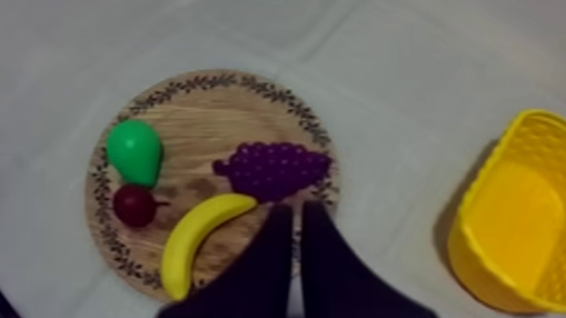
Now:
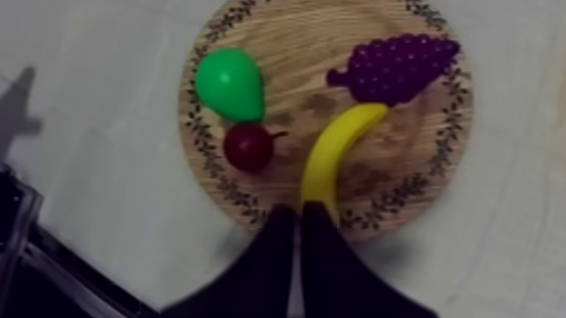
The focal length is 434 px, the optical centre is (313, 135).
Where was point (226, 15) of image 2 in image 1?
[151, 95]
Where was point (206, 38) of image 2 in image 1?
[129, 110]
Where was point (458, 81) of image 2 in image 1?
[326, 193]
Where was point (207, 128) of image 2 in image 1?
[108, 182]
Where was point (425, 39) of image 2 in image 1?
[301, 149]
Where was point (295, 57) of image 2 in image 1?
[194, 144]
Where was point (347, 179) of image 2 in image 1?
[208, 254]
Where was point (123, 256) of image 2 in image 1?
[12, 268]
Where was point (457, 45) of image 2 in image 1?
[331, 160]
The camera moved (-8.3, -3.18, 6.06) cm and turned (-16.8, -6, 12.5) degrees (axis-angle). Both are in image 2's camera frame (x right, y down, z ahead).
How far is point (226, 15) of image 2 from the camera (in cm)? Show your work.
Match in image 1: (151, 95)
Lens distortion: too large to triangulate
Depth ≈ 46.5 cm
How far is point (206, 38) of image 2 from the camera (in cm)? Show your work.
Match in image 1: (129, 110)
Lens distortion: too large to triangulate
Depth ≈ 46.3 cm
